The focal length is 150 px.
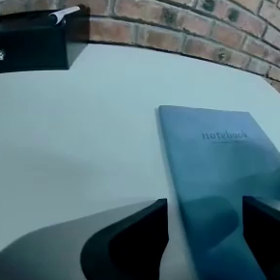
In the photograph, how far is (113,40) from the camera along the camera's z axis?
0.319 metres

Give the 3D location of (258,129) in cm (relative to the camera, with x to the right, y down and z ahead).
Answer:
(17.0, -1.4, 16.6)

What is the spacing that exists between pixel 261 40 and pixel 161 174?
19.51 inches

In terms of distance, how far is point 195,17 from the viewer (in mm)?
266

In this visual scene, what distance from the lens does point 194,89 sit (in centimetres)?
23.0

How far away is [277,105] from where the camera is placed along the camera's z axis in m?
0.241

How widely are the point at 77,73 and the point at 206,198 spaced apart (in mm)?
247

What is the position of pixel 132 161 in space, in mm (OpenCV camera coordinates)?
(-8, 18, 137)

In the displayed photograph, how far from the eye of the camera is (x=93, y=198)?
11.5 centimetres

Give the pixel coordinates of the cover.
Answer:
(222, 154)

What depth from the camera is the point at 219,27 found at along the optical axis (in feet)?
0.906

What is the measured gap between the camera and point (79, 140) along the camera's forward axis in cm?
14.9

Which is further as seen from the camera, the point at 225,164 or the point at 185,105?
the point at 185,105

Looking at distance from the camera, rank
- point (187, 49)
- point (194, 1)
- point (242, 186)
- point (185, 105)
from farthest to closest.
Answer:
point (187, 49) > point (194, 1) > point (185, 105) > point (242, 186)

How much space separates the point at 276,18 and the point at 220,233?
557 millimetres

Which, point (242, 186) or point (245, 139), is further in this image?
point (245, 139)

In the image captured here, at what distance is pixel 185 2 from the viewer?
244mm

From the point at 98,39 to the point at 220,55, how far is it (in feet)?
1.079
